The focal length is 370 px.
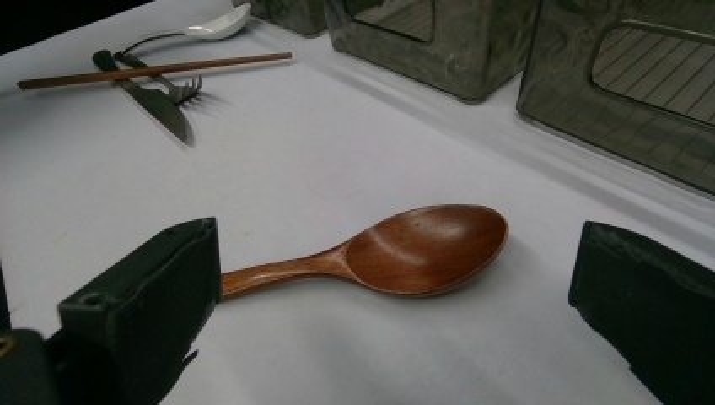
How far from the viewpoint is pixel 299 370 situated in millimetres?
137

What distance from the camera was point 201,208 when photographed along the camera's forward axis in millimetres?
204

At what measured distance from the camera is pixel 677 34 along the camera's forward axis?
0.134m

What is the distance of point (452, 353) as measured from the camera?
0.133 meters

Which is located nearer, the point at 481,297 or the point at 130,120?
the point at 481,297

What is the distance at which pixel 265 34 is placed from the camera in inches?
13.74

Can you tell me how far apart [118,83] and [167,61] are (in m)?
0.048

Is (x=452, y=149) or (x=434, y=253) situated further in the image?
(x=452, y=149)

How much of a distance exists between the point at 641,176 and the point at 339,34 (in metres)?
0.221

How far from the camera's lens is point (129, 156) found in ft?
0.820

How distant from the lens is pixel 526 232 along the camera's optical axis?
16.1 cm

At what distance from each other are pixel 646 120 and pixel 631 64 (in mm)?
91

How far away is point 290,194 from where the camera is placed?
20.0 cm

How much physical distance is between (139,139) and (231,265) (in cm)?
15.1

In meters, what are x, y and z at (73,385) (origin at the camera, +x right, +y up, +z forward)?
(-0.042, -0.027, 0.054)

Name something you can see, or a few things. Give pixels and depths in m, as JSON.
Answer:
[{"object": "wooden spoon", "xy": [405, 252], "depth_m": 0.151}]

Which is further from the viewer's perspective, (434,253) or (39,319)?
(39,319)

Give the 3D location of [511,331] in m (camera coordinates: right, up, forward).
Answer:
(0.057, -0.047, 0.134)
